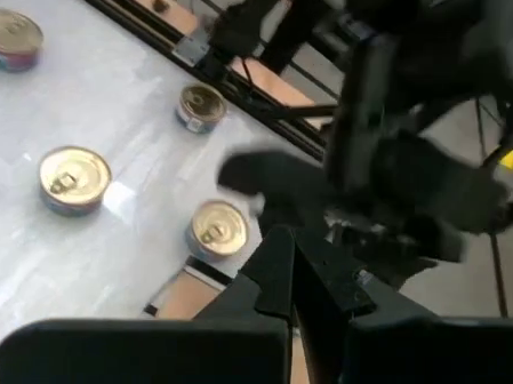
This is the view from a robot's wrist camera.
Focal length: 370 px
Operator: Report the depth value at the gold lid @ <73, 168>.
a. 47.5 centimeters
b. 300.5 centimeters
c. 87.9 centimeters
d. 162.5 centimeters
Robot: a
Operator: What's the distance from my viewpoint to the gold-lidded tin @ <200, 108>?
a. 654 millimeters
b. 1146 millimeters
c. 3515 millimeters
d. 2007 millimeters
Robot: a
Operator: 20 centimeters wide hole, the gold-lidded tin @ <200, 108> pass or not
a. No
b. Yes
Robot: b
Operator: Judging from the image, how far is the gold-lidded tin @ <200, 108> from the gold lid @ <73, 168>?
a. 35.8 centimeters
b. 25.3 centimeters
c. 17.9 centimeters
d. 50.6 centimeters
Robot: b
